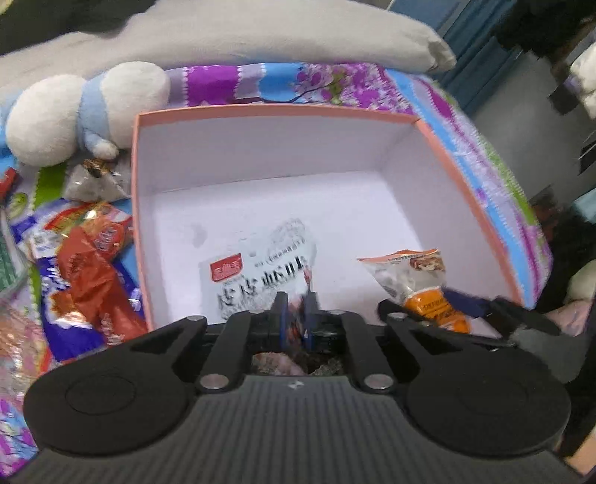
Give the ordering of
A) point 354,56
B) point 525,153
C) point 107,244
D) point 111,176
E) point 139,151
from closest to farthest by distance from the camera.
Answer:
point 139,151 → point 107,244 → point 111,176 → point 354,56 → point 525,153

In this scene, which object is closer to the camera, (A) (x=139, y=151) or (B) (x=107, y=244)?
(A) (x=139, y=151)

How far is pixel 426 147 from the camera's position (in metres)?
0.322

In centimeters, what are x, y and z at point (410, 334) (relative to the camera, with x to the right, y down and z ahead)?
(3.7, 3.3, 8.2)

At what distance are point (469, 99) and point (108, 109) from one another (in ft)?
7.744

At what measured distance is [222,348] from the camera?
74mm

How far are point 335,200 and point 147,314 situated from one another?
0.278m

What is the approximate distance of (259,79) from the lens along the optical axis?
0.370 meters

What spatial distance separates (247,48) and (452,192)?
386 mm

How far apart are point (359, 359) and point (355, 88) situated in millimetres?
553

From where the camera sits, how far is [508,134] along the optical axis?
64.09 inches

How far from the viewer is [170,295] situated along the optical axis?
24.1 cm

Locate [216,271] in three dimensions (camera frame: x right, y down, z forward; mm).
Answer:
(-80, 36, 265)

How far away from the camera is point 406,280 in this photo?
0.641 feet

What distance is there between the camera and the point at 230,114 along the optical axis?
8.86 inches

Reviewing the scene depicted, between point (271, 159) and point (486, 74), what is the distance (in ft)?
7.184

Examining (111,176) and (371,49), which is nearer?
(111,176)

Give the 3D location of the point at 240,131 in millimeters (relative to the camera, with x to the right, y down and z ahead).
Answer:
(-55, -97, 249)

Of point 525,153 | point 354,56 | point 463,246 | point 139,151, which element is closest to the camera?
point 139,151

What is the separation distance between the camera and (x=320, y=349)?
0.098 metres

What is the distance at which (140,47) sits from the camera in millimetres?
314

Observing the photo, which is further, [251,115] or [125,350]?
[251,115]

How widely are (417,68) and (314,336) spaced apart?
0.881 meters
